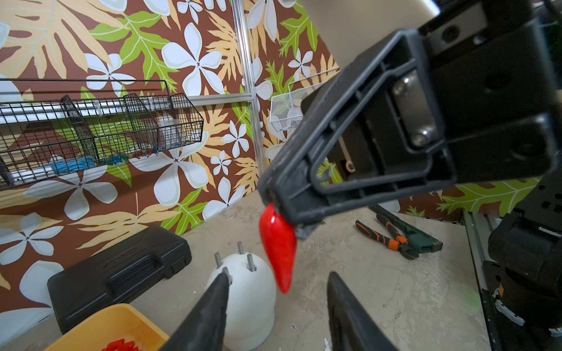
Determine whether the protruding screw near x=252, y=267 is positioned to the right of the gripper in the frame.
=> nope
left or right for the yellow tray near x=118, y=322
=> left
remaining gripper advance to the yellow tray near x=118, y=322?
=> approximately 12.8cm
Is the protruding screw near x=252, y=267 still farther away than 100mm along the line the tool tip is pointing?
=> yep
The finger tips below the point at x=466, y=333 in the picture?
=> nope
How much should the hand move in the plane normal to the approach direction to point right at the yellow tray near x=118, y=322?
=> 27.4cm left, 27.6cm down
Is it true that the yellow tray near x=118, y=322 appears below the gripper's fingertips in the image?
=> yep
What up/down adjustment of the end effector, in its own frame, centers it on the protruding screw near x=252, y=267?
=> 17.5cm down
